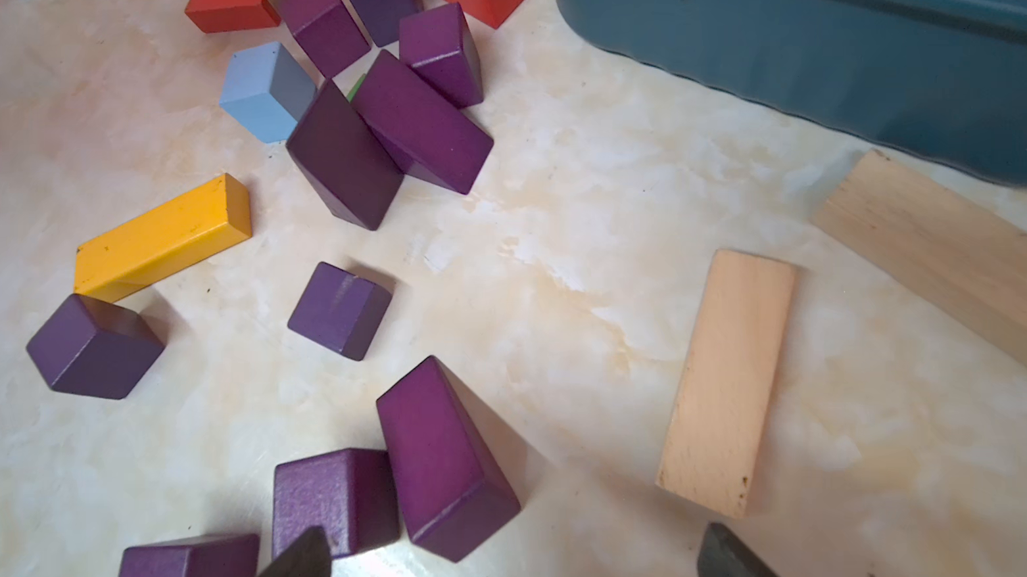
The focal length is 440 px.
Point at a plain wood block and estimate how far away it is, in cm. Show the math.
Position in the image: (737, 337)
Endpoints: (699, 503), (756, 256)
Span in pixels = √((756 − 699)² + (503 − 256)²) = 253 px
Real span ≈ 7.4 cm
Distance = focal length × real span ÷ span in pixels = 440 × 7.4 ÷ 253 = 12.9 cm
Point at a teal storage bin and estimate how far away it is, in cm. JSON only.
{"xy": [987, 77], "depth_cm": 11.6}
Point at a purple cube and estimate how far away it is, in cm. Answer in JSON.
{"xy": [96, 348], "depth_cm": 18.8}
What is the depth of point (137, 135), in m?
0.269
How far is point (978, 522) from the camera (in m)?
0.121
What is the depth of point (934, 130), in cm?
13.9
